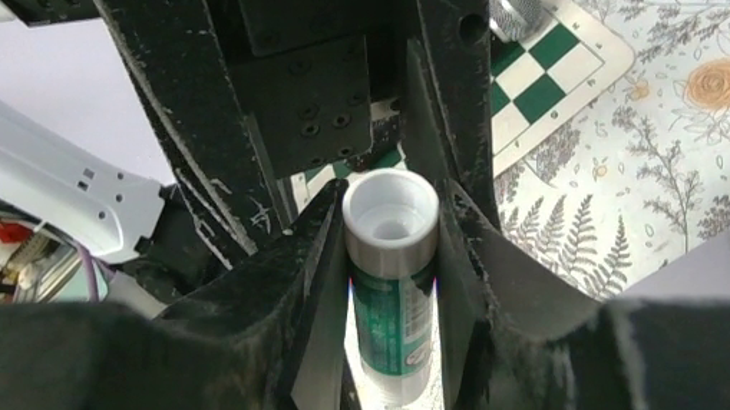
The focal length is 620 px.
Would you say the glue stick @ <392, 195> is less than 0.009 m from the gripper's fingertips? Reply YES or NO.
NO.
